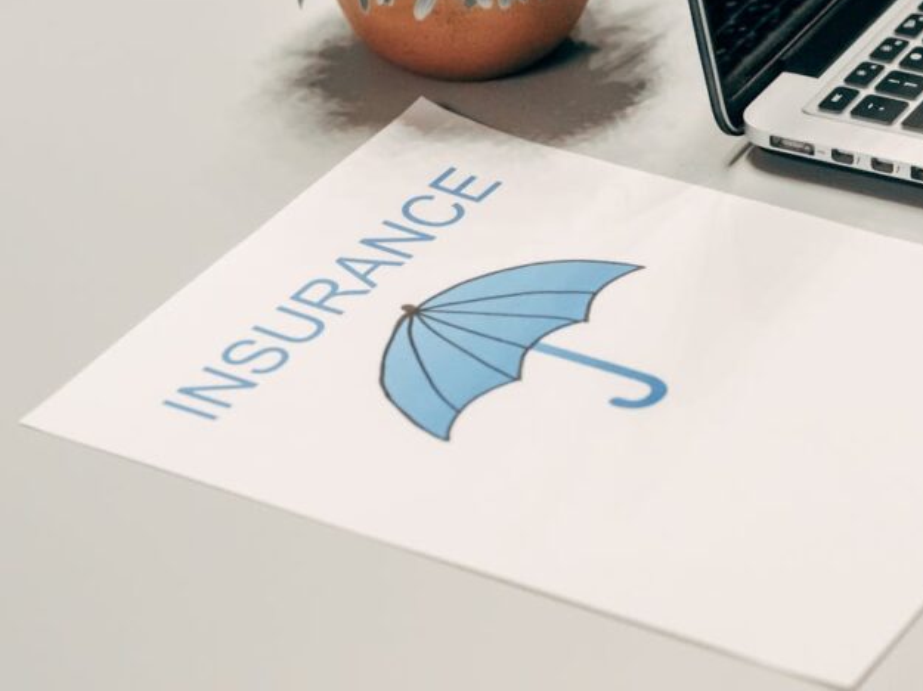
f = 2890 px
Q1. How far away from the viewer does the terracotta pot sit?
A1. 1078 mm

